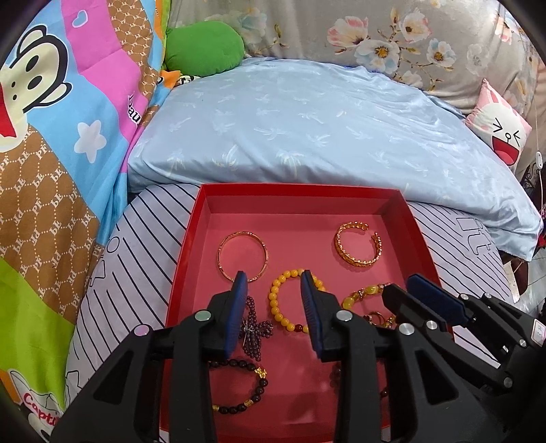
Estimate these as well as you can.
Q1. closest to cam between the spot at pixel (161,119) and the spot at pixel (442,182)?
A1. the spot at pixel (442,182)

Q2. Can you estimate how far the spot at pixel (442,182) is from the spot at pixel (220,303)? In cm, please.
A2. 39cm

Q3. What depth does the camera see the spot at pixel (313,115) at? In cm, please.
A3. 37cm

